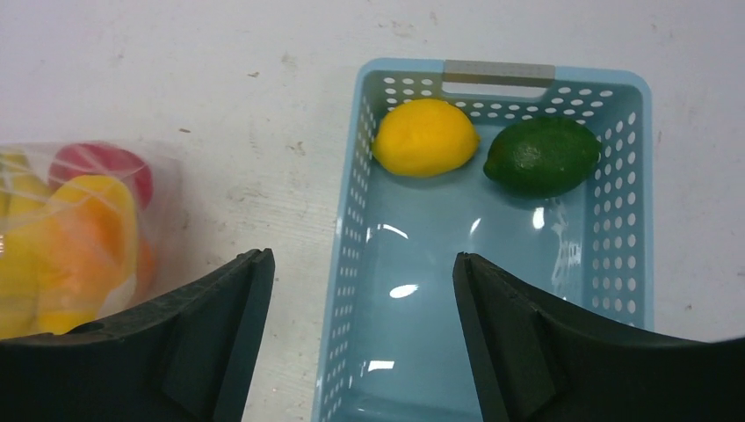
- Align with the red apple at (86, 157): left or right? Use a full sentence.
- To reach the red apple at (86, 157), the hand has to go left.
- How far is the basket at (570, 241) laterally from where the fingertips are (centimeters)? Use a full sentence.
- The horizontal offset in the image from the tool tip to the basket at (570, 241) is 17.8 centimeters to the right.
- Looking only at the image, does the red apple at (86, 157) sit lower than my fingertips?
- No.
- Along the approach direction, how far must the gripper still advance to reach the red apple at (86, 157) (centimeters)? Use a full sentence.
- Along where the gripper points, the separation between its tips and the red apple at (86, 157) is 14.0 centimeters.
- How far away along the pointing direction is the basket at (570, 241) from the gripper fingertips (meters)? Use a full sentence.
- The forward distance from the fingertips along the approach axis to the basket at (570, 241) is 0.109 meters.
